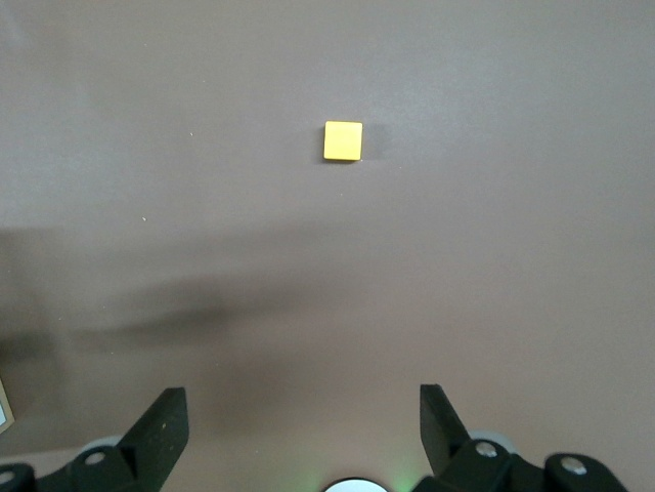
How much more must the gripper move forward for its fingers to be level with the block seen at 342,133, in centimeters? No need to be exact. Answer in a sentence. Looking down the gripper's axis, the fingertips are behind the block seen at 342,133 by 40 centimeters.
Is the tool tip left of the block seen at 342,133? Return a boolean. true
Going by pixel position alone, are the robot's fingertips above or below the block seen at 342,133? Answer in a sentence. The robot's fingertips appear below the block seen at 342,133 in the photo.
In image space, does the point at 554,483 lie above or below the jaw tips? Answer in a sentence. The point at 554,483 appears below the jaw tips in the photo.
